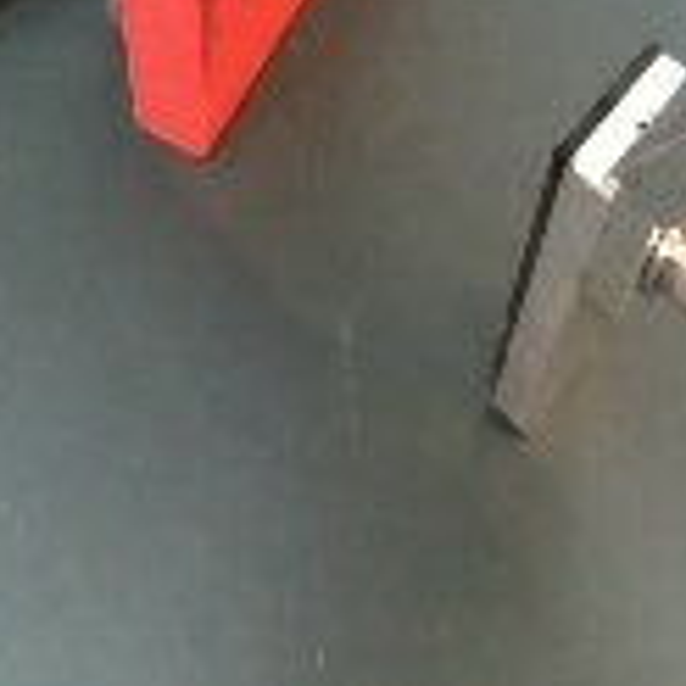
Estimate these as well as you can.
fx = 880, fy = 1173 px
Find the distance between the point at x=571, y=398 and the camera. In metres, please. Format: JSON
Answer:
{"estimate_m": 0.135}
Give me the range from the camera to the point at x=264, y=488. In metres, please. Format: JSON
Answer:
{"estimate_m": 0.125}
depth check: the point at x=136, y=582 beyond the point at x=599, y=52? Format: JSON
Answer:
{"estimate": false}
Depth of the point at x=493, y=649 from the viewer? In metres, please. Format: JSON
Answer:
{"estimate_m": 0.116}
From this vantage point, how far off is the point at x=181, y=532? In metres, please. Format: JSON
Answer:
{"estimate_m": 0.121}
From the point at x=599, y=52, how far is the point at x=493, y=649? In metres, please. Format: JSON
Answer:
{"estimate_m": 0.097}
Let me know the depth of the point at x=549, y=337. In metres, please. Format: JSON
Answer:
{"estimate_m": 0.120}
